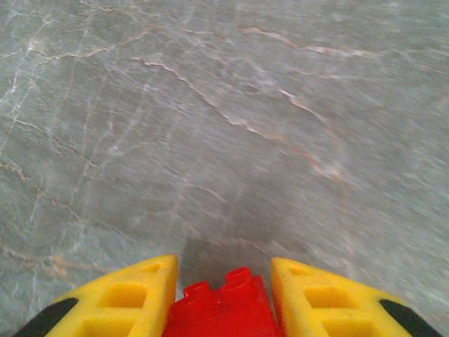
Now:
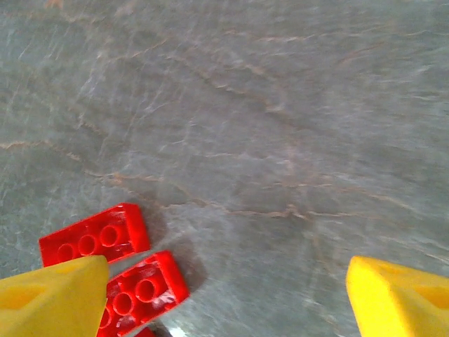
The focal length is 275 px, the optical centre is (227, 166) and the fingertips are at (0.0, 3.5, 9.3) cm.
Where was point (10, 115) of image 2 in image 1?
out of view
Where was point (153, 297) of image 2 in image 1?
out of view
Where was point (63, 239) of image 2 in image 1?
out of view
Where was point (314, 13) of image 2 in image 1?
[393, 13]
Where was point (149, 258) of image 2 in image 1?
out of view
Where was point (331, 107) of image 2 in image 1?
[418, 176]
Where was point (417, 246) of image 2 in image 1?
out of view
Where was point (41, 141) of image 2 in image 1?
out of view
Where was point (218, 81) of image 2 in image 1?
[233, 112]
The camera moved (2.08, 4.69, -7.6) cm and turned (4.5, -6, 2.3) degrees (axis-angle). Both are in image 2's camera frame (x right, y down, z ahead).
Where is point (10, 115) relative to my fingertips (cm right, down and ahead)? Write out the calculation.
Match in image 1: out of view, so can't triangulate
Depth ≈ 23.0 cm
Right of the camera ≈ -18.3 cm
Down from the camera ≈ -4.3 cm
From the fingertips = (right, down, depth) - fingertips = (-18.3, -4.3, 23.0) - (0.0, 3.5, 9.3) = (-18.3, -7.8, 13.7) cm
Between the fingers? no
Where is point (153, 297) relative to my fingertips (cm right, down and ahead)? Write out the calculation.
Match in image 1: out of view, so can't triangulate
Depth ≈ 15.4 cm
Right of the camera = (x - centre x) * depth / focal length = (153 - 227) * 15.4 / 275 = -4.1 cm
Down from the camera = (y - centre y) * depth / focal length = (297 - 166) * 15.4 / 275 = 7.3 cm
From the fingertips = (right, down, depth) - fingertips = (-4.1, 7.3, 15.4) - (0.0, 3.5, 9.3) = (-4.1, 3.8, 6.1) cm
Between the fingers? no
